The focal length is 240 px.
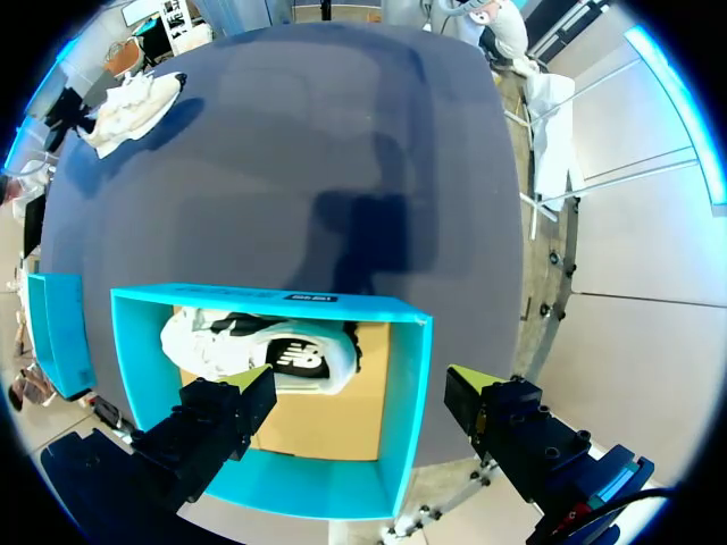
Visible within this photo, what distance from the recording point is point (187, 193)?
0.310 metres

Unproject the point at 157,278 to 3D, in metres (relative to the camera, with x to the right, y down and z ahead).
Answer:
(-0.358, 0.002, 0.308)

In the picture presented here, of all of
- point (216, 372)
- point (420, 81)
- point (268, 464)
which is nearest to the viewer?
point (216, 372)

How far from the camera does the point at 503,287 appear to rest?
35.2 centimetres

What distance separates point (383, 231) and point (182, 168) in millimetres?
376

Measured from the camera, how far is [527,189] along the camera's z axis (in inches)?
45.53

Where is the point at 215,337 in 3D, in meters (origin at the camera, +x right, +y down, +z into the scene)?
(-0.172, 0.070, 0.238)

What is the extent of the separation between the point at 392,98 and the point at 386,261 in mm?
293

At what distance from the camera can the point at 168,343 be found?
0.246 meters

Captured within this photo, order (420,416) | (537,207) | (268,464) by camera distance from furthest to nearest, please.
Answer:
1. (537,207)
2. (268,464)
3. (420,416)

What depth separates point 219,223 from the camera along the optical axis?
0.317 m

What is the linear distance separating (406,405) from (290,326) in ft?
0.499

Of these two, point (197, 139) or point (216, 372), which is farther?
point (197, 139)

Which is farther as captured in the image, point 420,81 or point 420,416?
point 420,81

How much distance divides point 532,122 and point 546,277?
43.35 inches

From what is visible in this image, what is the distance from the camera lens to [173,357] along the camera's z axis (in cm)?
24.6

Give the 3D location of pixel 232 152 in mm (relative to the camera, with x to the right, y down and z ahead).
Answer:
(-213, -206, 315)

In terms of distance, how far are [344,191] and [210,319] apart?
25.3 centimetres

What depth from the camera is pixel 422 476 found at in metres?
1.144

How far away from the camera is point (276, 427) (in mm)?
322

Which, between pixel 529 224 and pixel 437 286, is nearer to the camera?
pixel 437 286

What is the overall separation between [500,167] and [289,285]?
1.350ft

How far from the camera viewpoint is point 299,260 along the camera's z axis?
327 mm
